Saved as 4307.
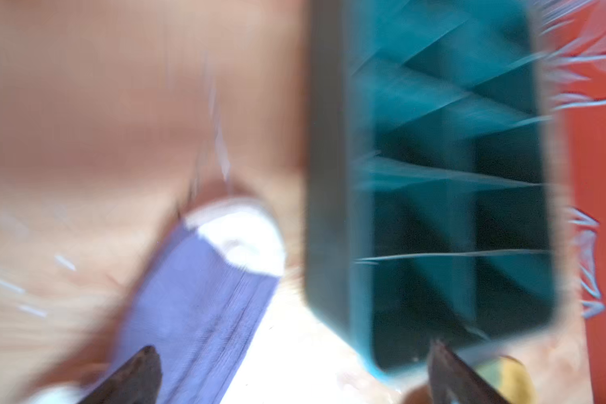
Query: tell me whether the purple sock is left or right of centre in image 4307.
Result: Left
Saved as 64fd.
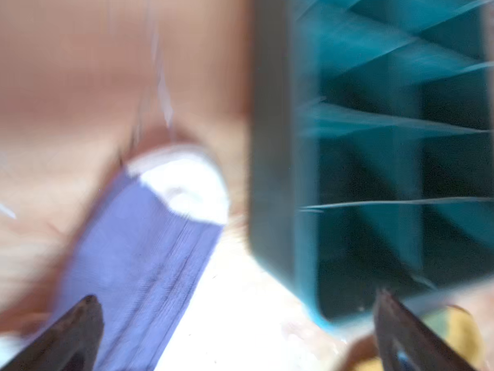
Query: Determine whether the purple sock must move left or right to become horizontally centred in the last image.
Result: Right
